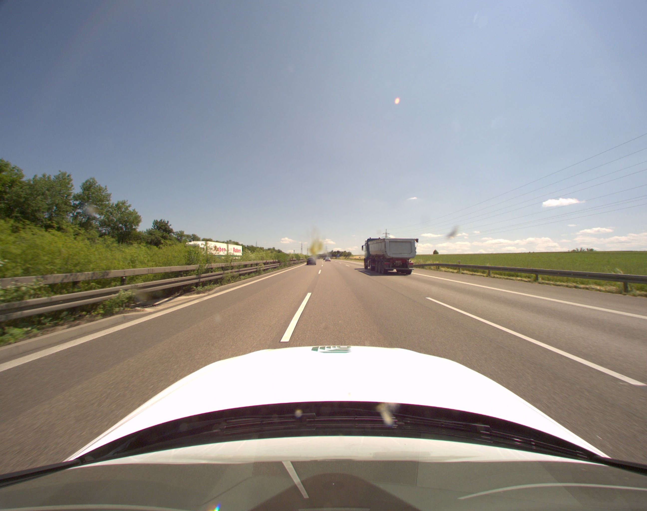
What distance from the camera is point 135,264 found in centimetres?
786

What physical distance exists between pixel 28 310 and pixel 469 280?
57.1 ft

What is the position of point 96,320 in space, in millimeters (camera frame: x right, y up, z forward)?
(-5155, -1464, 5389)

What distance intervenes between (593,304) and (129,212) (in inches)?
2051

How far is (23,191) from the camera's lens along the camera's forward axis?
24664 millimetres

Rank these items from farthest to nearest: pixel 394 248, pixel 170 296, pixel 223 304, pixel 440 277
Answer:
pixel 394 248 > pixel 440 277 > pixel 170 296 > pixel 223 304

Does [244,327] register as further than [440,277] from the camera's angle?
No

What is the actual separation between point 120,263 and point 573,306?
13140 millimetres

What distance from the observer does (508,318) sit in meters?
5.64

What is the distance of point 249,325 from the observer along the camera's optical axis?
5405mm

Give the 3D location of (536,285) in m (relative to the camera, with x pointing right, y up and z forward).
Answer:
(10.27, -1.51, 11.94)

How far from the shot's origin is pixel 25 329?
443cm

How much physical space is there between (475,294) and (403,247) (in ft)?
32.5

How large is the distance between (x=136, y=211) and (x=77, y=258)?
1694 inches

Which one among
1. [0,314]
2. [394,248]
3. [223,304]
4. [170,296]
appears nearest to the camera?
[0,314]

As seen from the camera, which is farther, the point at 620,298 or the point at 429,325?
the point at 620,298

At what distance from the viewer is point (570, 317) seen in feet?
18.6

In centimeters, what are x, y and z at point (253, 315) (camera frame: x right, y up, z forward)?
(-195, -159, 635)

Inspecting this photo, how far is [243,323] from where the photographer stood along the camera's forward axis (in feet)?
18.2

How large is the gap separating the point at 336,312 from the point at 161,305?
6.12 metres

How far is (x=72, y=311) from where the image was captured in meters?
5.67

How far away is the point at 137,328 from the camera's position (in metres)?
5.28
